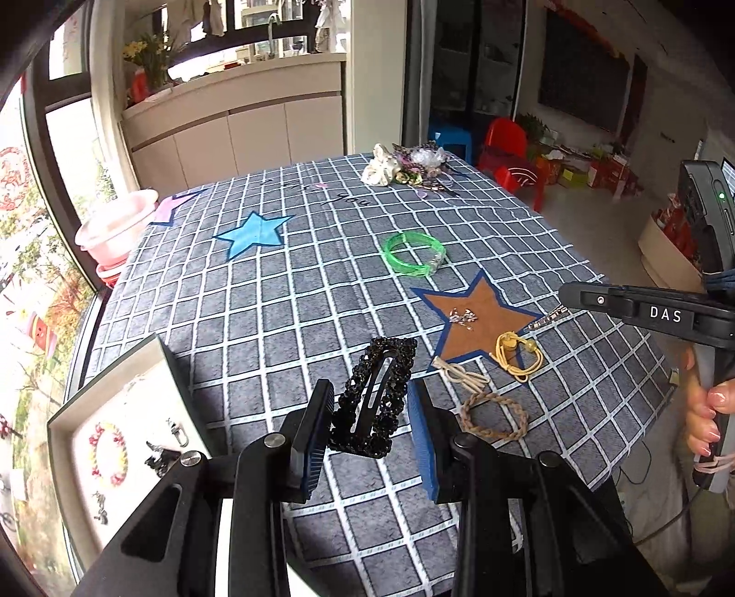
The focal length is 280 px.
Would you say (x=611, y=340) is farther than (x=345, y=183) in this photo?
No

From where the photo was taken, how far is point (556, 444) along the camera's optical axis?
0.194 meters

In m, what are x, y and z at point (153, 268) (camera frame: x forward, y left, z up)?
(0.341, 0.338, 0.071)

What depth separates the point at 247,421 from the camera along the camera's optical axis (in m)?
0.210

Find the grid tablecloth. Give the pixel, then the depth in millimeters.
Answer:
(276,322), 279 millimeters

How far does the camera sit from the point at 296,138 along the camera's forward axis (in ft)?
3.923

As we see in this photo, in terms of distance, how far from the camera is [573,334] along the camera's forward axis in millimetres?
271

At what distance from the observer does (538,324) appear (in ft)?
0.919

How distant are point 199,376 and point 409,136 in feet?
4.868

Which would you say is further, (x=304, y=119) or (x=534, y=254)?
(x=304, y=119)

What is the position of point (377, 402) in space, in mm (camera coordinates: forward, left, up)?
(115, -3, -37)

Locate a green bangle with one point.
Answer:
(415, 253)

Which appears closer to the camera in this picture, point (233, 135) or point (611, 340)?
point (611, 340)

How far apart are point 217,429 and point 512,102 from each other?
2482 millimetres

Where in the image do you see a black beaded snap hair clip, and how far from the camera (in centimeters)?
(373, 398), 11.9 centimeters

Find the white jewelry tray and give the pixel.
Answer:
(60, 416)

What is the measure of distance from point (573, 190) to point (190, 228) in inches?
115.20

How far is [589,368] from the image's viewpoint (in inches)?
9.45

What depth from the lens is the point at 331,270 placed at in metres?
0.329

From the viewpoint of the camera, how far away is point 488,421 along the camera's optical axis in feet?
0.696

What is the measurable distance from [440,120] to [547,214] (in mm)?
949
